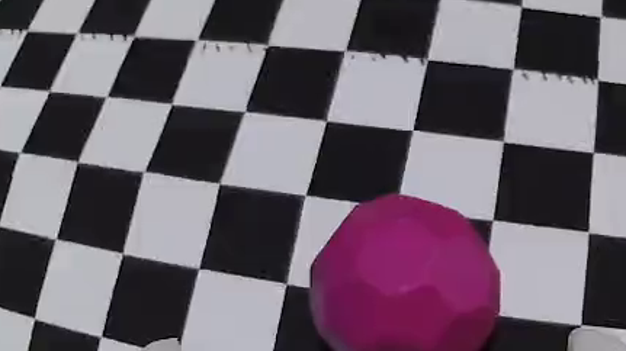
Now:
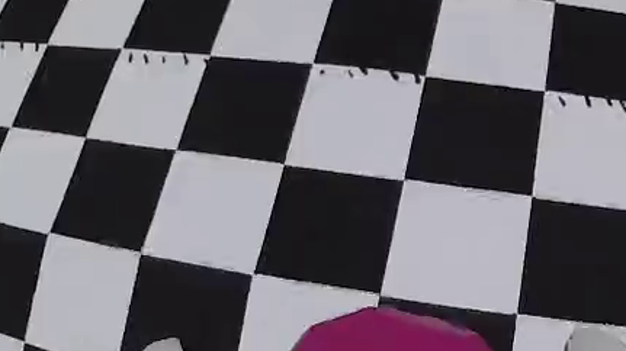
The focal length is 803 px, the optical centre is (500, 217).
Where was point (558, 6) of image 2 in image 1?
[524, 10]
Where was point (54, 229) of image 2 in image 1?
[149, 170]
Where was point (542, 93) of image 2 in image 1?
[511, 71]
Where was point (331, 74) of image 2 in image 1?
[359, 59]
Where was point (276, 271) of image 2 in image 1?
[322, 194]
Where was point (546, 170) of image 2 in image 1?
[514, 124]
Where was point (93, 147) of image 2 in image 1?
[178, 111]
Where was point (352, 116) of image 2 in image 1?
[375, 88]
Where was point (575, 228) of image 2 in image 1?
[534, 163]
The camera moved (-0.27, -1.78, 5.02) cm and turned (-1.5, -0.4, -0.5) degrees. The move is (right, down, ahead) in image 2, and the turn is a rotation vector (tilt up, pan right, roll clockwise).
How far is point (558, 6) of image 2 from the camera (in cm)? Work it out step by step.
In image 1: (524, 10)
Lens distortion: too large to triangulate
Depth ≈ 13.9 cm
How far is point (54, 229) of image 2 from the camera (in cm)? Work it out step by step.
In image 1: (149, 170)
Lens distortion: too large to triangulate
Depth ≈ 11.7 cm
